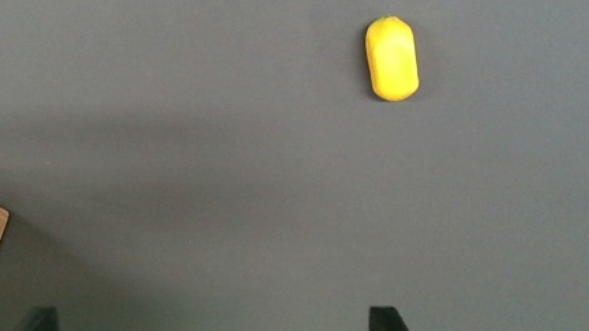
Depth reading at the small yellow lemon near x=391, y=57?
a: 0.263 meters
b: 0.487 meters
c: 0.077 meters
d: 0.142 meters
b
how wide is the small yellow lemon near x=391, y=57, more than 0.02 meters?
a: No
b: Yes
b
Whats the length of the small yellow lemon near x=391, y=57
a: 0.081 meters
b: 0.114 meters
a
